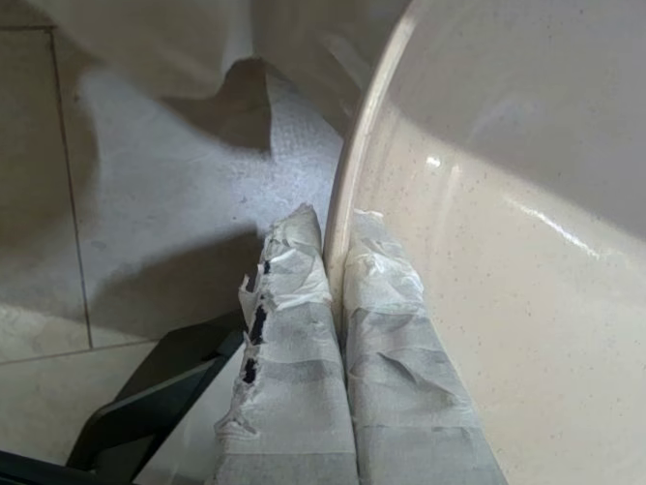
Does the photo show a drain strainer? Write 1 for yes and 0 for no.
0

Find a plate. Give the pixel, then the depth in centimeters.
(625, 253), 19.5 centimetres

